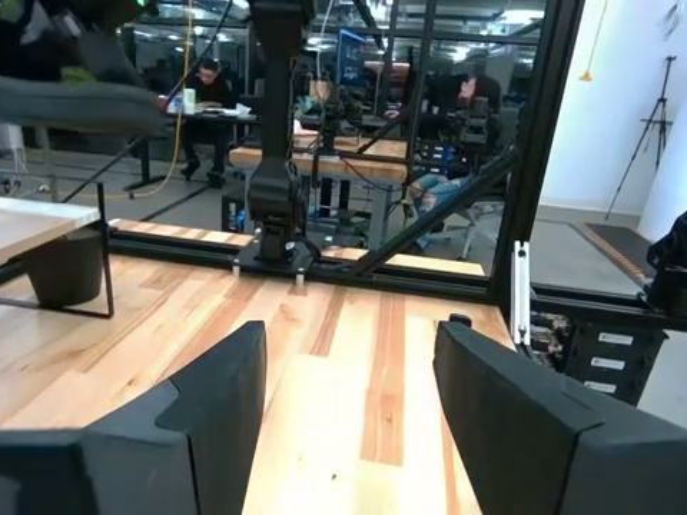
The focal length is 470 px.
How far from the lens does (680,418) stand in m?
2.018

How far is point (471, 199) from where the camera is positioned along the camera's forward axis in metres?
0.690

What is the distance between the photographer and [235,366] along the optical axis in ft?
0.255

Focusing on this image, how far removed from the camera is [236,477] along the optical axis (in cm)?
7.8

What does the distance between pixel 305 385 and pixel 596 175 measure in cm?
504.6

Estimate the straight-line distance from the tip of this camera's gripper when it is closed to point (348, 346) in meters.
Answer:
0.486

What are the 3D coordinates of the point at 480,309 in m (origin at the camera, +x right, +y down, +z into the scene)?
(0.208, 0.080, 0.724)

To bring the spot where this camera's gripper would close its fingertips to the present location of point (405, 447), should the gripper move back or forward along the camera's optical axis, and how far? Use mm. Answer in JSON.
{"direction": "forward", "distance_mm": 320}

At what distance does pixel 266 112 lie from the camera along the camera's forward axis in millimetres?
663

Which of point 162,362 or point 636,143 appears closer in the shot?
point 162,362

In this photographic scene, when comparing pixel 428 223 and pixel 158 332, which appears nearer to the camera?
pixel 158 332

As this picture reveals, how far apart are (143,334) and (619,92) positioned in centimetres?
507.5

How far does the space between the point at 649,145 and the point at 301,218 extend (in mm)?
4996

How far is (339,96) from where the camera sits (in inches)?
82.89

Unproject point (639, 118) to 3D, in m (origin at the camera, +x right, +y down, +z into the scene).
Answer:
(2.780, -1.316, 4.553)

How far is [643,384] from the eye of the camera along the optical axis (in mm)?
743

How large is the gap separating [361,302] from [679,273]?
18.15 inches

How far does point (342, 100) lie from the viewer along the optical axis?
2.093 m

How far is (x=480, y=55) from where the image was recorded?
3.738 meters

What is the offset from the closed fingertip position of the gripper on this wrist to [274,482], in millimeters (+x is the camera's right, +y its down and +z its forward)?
(-60, 165, 265)

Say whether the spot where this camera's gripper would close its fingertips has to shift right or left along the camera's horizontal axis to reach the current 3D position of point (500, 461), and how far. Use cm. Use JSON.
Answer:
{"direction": "right", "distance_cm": 2.4}

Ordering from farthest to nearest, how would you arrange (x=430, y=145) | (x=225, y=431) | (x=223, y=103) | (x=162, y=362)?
(x=223, y=103) > (x=430, y=145) > (x=162, y=362) > (x=225, y=431)

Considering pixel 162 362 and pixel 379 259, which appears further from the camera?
pixel 379 259

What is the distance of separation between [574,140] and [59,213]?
4.969 m

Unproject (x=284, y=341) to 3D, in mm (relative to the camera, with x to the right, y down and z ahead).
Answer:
(-76, 106, 581)

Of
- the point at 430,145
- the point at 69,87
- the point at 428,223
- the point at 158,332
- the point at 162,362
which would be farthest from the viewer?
the point at 430,145

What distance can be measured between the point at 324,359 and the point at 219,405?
0.495 metres
